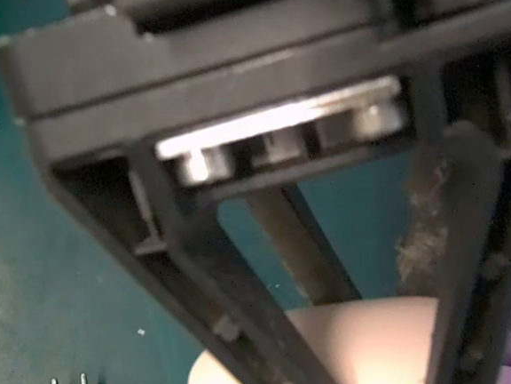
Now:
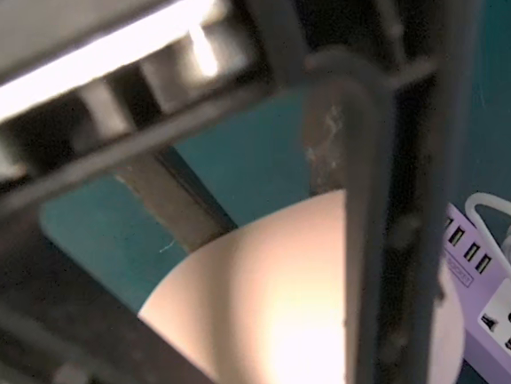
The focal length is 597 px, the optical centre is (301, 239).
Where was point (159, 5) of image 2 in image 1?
moved
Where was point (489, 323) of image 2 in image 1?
out of view
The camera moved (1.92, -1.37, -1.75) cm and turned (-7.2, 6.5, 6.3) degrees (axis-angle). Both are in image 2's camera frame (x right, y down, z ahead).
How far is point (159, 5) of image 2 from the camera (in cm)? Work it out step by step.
Same point in image 1: it moved, so can't triangulate
Depth ≈ 4.8 cm
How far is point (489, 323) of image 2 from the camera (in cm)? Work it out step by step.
Same point in image 1: out of view, so can't triangulate
Depth ≈ 34.8 cm
